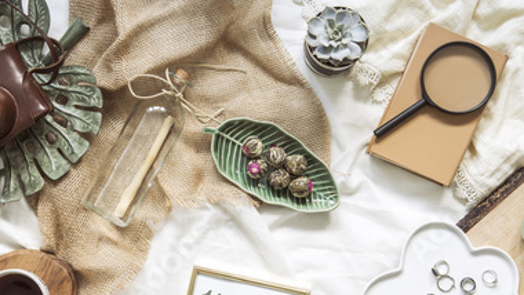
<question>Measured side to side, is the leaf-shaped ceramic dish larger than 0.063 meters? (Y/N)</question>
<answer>Y</answer>
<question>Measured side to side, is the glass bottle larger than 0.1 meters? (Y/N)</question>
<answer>N</answer>
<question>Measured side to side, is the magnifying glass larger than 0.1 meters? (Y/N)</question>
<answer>N</answer>
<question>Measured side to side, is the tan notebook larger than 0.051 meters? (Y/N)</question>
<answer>Y</answer>
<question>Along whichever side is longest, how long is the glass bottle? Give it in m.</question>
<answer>Estimated 0.199 meters.</answer>
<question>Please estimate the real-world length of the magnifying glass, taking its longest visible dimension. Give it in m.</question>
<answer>0.163 meters end to end.</answer>
